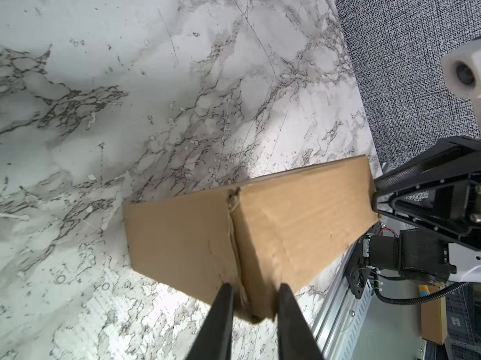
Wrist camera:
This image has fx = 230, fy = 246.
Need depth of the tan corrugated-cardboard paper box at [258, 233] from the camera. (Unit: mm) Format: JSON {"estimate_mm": 88}
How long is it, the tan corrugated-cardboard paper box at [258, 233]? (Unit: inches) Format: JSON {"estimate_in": 6.5}
